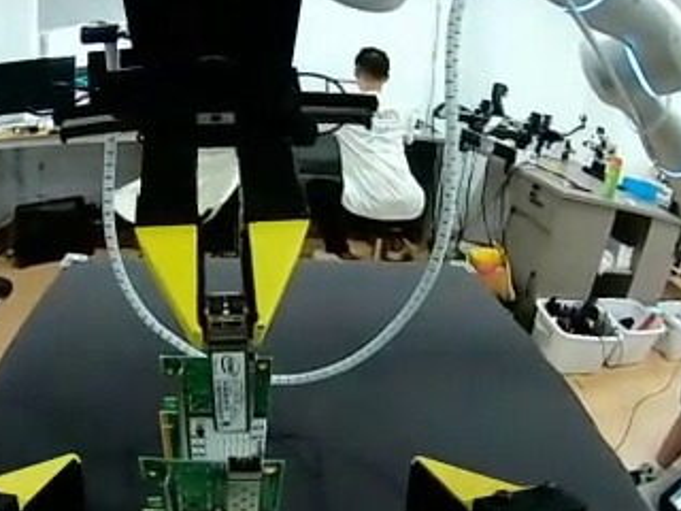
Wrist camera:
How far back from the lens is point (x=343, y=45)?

274.8 centimetres.

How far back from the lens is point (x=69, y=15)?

231.4 centimetres.

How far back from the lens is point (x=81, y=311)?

50.9 centimetres.

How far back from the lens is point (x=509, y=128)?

207.0 centimetres.

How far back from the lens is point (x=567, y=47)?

290.9 centimetres.

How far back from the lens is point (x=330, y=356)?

50.4 centimetres.

